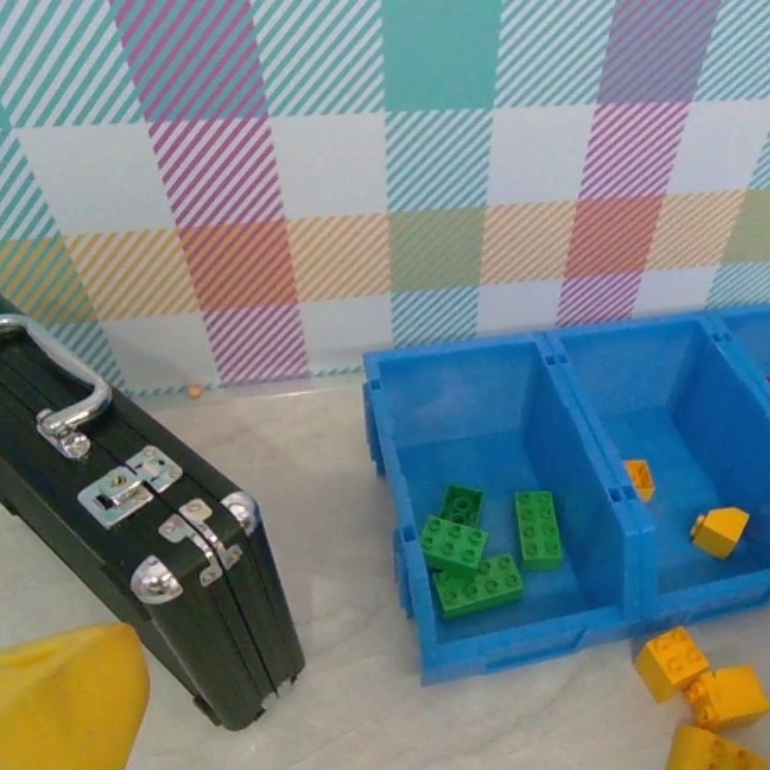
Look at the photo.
To back away from the yellow brick @ (669, 662), should the gripper move toward the left or right side of the image? Return JSON. Answer: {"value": "left"}
Ignoring the half of the frame that the yellow brick @ (669, 662) is missing from, which half remains to look at, left or right? Return JSON. Answer: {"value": "right"}
